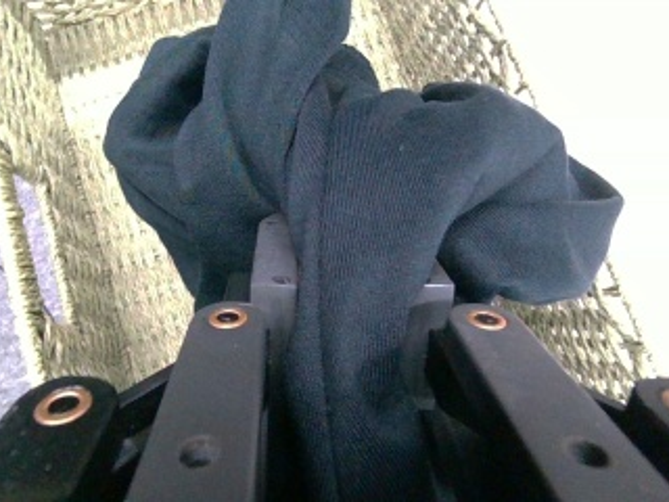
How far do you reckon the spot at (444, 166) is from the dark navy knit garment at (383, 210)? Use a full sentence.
The distance from the spot at (444, 166) to the dark navy knit garment at (383, 210) is 0.6 inches.
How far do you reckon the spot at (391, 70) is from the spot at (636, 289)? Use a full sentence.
The distance from the spot at (391, 70) to the spot at (636, 289) is 8.9 inches.
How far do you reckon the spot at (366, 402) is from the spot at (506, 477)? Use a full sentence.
The distance from the spot at (366, 402) to the spot at (506, 477) is 1.1 inches.
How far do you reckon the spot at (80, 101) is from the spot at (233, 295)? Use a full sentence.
The distance from the spot at (80, 101) to the spot at (233, 295) is 12.0 inches.
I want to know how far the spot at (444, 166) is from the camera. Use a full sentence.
Measured from the camera, the spot at (444, 166) is 3.5 inches away.
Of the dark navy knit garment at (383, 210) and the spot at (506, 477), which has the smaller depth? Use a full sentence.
Measured from the camera, the closer of the dark navy knit garment at (383, 210) and the spot at (506, 477) is the spot at (506, 477).
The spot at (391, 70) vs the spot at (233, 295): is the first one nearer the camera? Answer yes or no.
No.
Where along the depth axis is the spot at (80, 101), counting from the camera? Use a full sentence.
The distance from the camera to the spot at (80, 101) is 12.5 inches.
